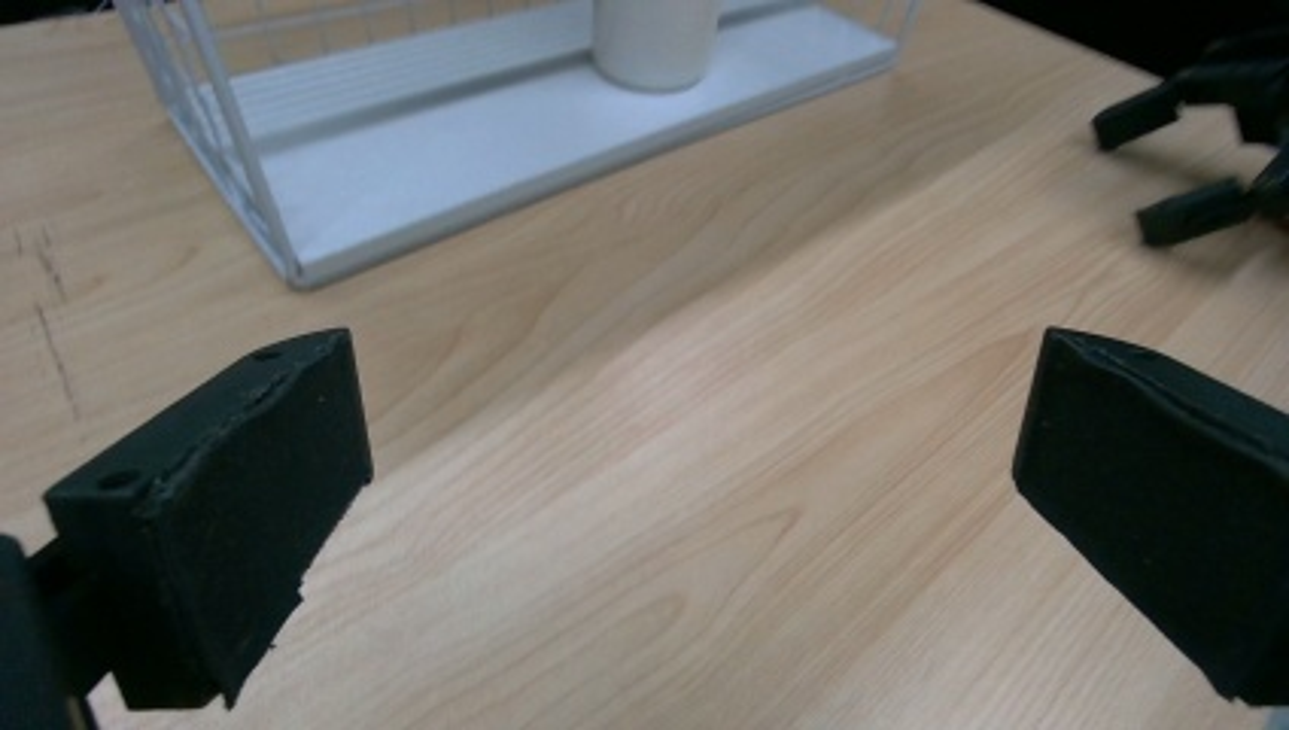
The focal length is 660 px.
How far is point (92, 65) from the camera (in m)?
0.346
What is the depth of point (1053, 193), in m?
0.370
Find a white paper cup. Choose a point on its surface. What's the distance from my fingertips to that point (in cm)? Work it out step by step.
Where the fingertips would meet: pixel (703, 377), depth ≈ 11.2 cm
White paper cup: pixel (655, 34), depth ≈ 32.5 cm
Ahead = object depth - fingertip depth = 32.5 - 11.2 = 21.3 cm
Right of the fingertips ≈ -0.5 cm
Down from the fingertips ≈ -16.6 cm
Straight-line distance = sqrt(ahead^2 + right^2 + down^2) = sqrt(21.3^2 + (-0.5)^2 + (-16.6)^2) = 27.0 cm
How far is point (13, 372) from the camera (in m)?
0.218
